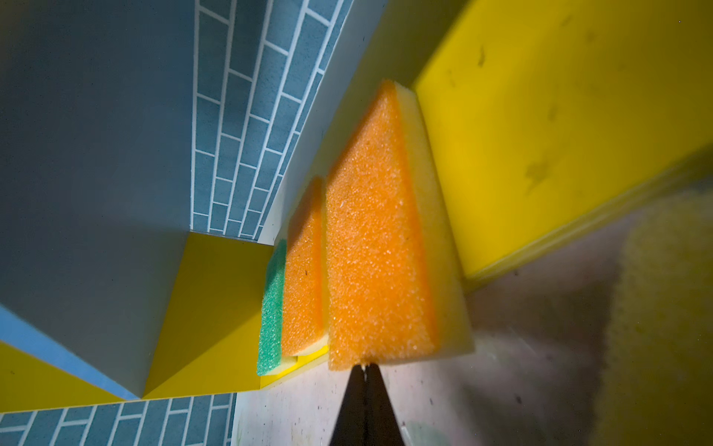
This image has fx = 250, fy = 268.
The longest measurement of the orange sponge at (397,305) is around 4.3 inches.
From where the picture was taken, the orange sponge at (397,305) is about 3.4 inches away.
